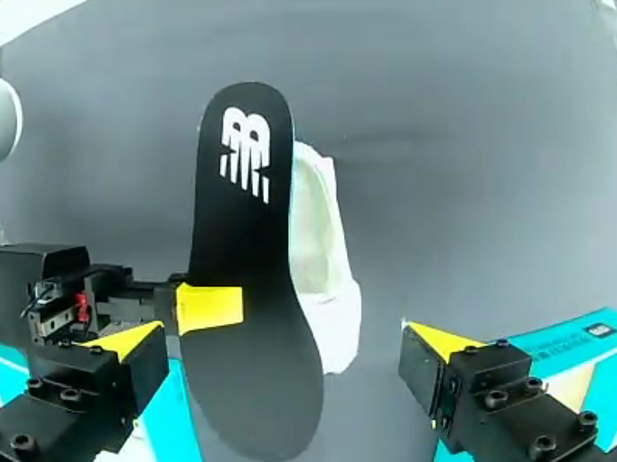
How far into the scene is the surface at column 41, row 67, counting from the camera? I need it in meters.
It's about 0.424 m away.
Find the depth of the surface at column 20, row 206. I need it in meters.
The camera is 0.447 m from the surface at column 20, row 206.
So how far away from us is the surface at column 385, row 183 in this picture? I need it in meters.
It's roughly 0.423 m from the lens.
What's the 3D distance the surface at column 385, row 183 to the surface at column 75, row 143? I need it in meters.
Around 0.498 m.
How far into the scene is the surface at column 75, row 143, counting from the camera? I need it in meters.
I'd say 0.434 m.
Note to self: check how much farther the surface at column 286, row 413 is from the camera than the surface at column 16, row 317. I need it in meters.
About 0.063 m.
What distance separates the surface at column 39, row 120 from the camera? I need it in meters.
I'd say 0.433 m.
